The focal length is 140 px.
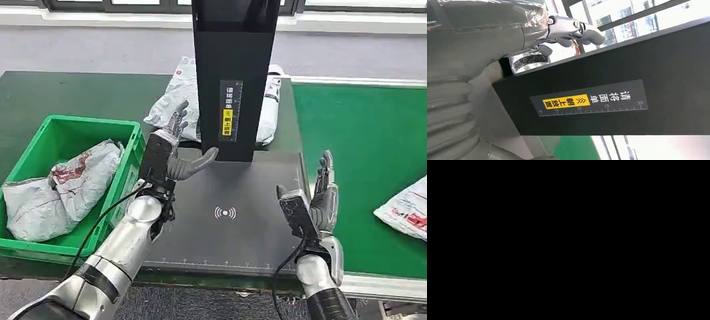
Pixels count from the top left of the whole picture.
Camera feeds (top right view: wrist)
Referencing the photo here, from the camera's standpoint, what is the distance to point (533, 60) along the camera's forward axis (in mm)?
362

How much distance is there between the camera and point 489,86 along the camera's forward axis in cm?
30.1

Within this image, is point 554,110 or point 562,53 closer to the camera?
point 554,110

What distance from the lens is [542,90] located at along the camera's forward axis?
0.841ft

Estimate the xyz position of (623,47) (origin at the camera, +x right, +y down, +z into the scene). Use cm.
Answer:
(6.4, -4.1, 17.5)

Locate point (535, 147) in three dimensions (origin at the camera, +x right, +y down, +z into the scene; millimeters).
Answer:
(-93, 180, 380)

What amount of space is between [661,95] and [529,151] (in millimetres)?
325

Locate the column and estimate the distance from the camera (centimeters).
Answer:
(614, 90), 20.2 centimeters

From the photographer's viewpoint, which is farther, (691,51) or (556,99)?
(556,99)

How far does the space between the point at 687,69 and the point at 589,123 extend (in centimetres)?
15.9

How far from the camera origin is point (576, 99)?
23.5cm

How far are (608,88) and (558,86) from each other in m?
0.08

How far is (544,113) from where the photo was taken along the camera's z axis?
0.913 ft

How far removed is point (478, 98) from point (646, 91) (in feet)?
0.96

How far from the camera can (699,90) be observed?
0.16 meters

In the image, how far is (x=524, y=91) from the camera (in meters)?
0.28

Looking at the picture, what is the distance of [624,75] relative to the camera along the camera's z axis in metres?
0.19

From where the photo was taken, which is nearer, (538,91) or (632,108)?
(632,108)
